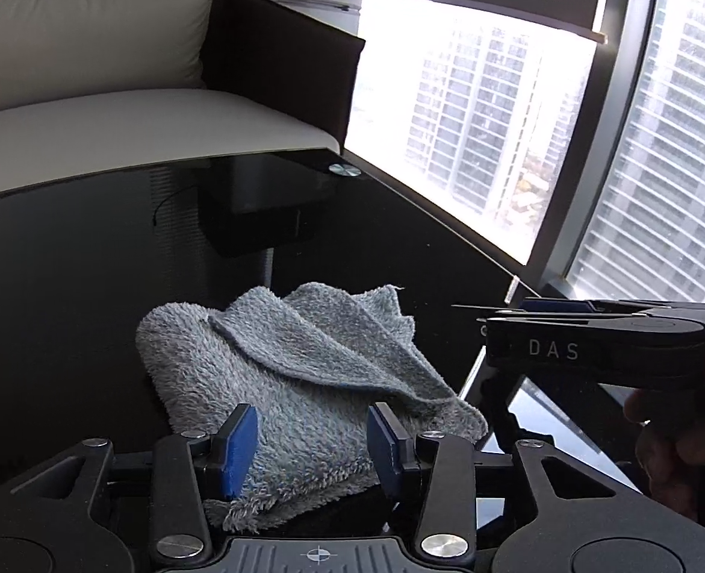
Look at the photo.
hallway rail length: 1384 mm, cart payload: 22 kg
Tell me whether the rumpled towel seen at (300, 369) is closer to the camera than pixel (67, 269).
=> Yes.
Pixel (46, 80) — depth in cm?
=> 82.5
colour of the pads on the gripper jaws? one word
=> Blue
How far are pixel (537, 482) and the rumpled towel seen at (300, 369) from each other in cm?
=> 15.8
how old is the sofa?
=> Can't tell the sofa's age from a photo.
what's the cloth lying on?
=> a glossy black tabletop
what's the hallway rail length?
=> The hallway rail is 1384 mm long.
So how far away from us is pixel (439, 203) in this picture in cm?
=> 151.0
